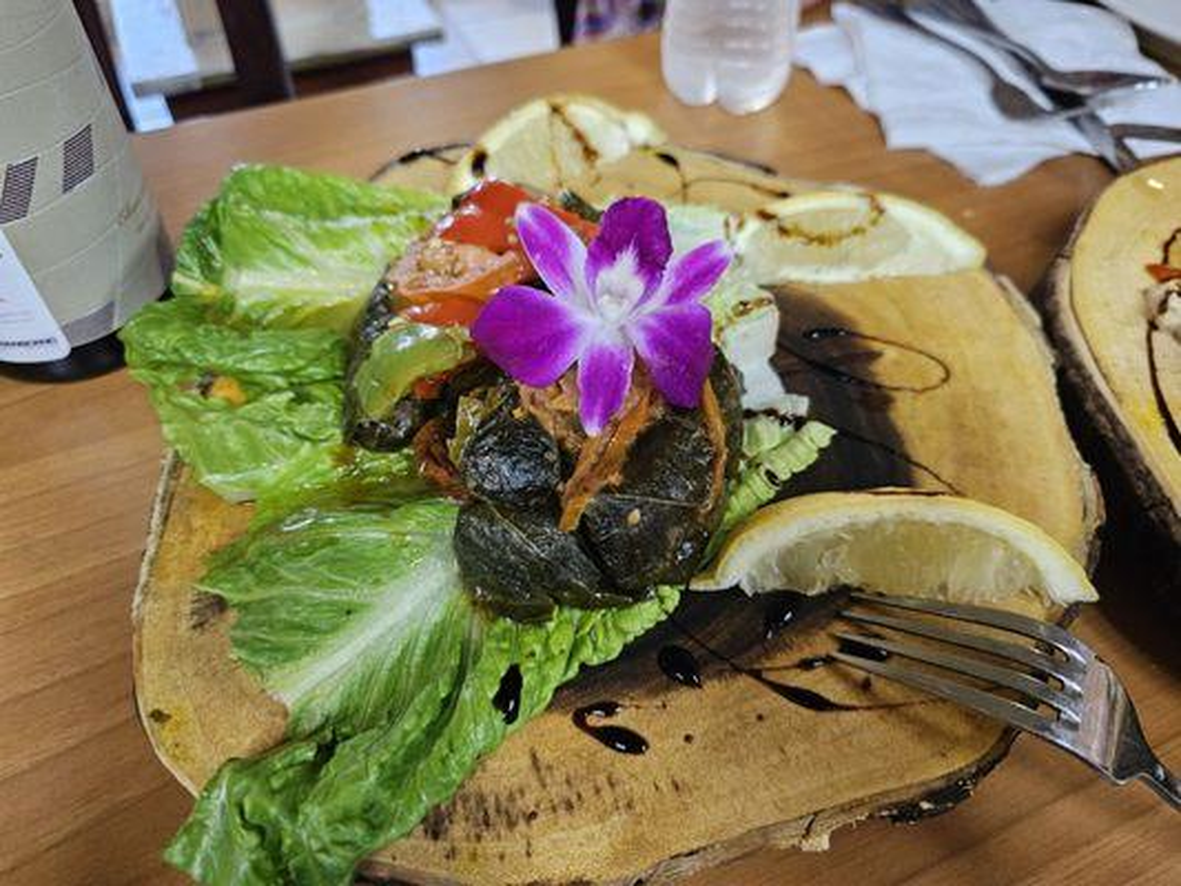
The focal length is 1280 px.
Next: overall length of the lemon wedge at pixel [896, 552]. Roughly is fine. Probably 7cm.
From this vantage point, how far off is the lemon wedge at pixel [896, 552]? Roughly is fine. The depth is 26cm.
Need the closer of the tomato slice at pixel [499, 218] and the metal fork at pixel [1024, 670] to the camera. The nearer one is the metal fork.
